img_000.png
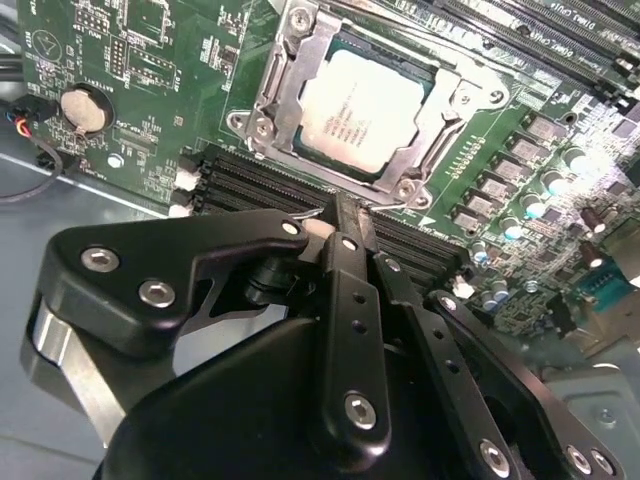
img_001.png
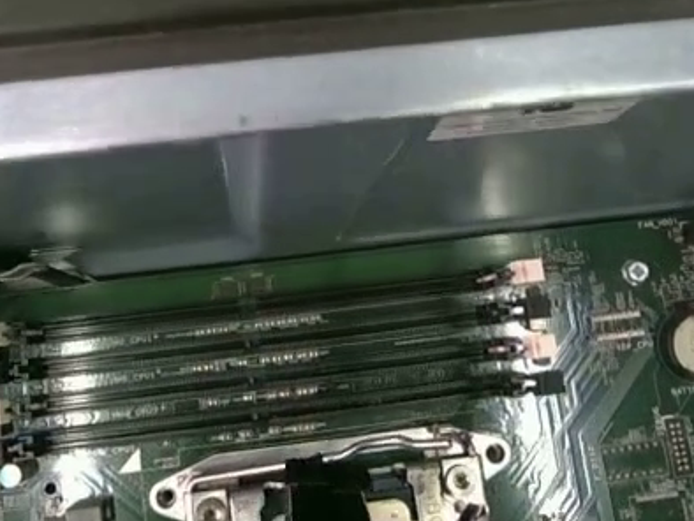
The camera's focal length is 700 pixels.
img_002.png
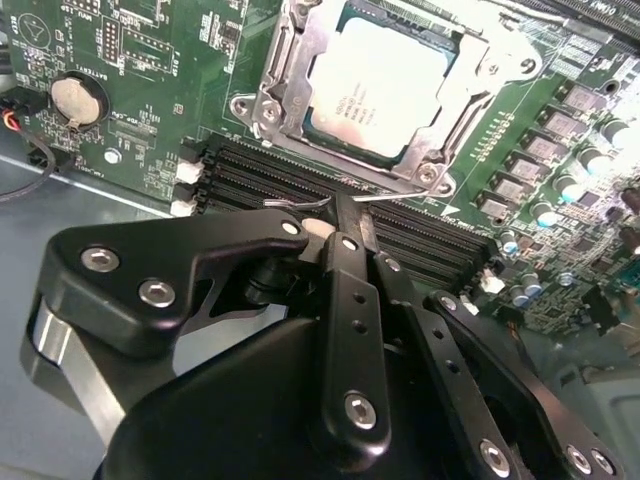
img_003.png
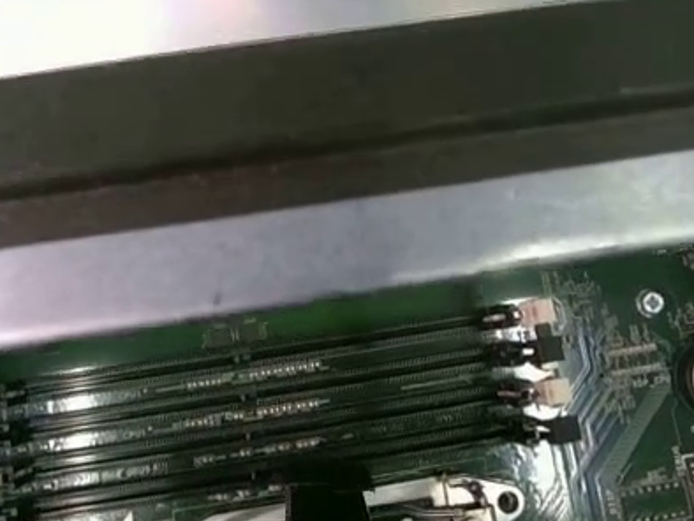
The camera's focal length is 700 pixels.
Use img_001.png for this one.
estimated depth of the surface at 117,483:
7.7 inches
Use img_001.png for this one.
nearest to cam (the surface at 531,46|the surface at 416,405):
The surface at 531,46
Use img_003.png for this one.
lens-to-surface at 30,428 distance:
7.2 inches
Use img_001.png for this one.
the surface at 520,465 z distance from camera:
8.3 inches
